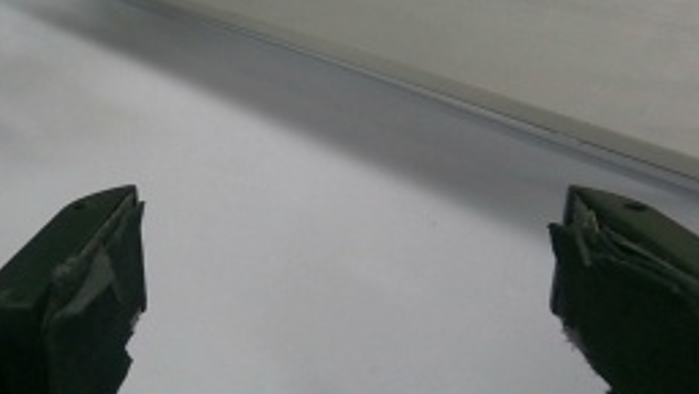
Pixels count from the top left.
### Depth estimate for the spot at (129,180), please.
0.265 m

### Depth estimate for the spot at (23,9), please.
0.391 m

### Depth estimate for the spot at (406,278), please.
0.209 m

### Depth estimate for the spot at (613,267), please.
0.086 m

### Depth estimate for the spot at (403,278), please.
0.209 m

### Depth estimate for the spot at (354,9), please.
0.294 m

